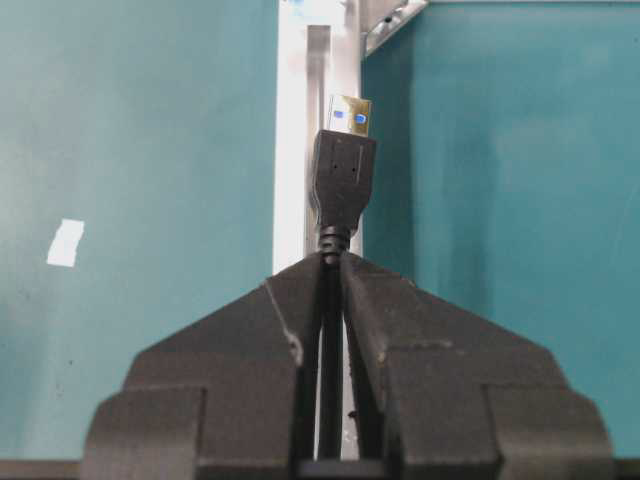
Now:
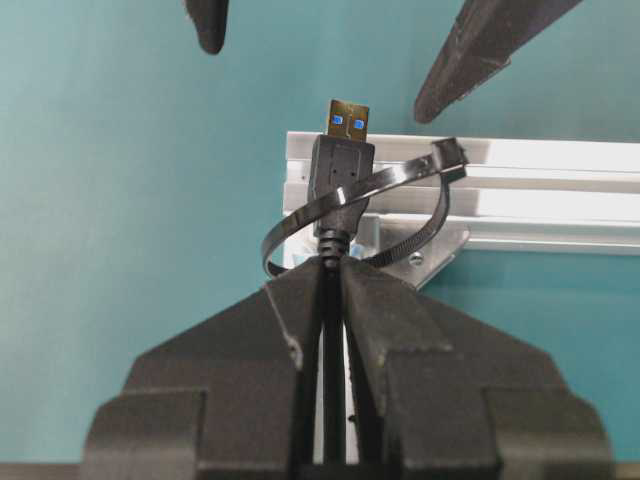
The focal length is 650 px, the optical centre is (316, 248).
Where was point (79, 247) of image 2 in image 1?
[110, 18]
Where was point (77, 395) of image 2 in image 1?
[115, 129]
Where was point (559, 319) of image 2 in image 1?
[513, 57]
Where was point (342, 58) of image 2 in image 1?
out of view
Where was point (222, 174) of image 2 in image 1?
out of view
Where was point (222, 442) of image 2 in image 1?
on the gripper
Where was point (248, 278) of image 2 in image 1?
[252, 36]
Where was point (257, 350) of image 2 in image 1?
on the gripper
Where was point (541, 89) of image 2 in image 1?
out of view
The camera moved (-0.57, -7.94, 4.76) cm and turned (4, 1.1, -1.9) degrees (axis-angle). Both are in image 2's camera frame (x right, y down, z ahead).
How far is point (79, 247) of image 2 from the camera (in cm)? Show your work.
Same point in image 1: (110, 18)
Lens distortion: small
With the camera's turn undone = (110, 18) rotated by (-4, -1.1, 1.9) degrees = (108, 60)
Parallax in y = 60 - 247 = -187 px
Pixels from centre = 60 - 248 = -188 px
Depth = (focal length * move down - pixels from centre * move ahead) / parallax = (650 * (-7.94) - (-188) * 4.76) / (-187) = (-5161 - (-894.88)) / (-187) = -4266.12 / (-187) = 22.8 cm
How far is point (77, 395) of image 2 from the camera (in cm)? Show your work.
Same point in image 1: (115, 129)
Lens distortion: small
With the camera's turn undone = (115, 129) rotated by (-4, -1.1, 1.9) degrees = (107, 168)
Parallax in y = 168 - 395 = -227 px
Pixels from centre = 168 - 248 = -80 px
Depth = (focal length * move down - pixels from centre * move ahead) / parallax = (650 * (-7.94) - (-80) * 4.76) / (-227) = (-5161 - (-380.8)) / (-227) = -4780.2 / (-227) = 21.1 cm
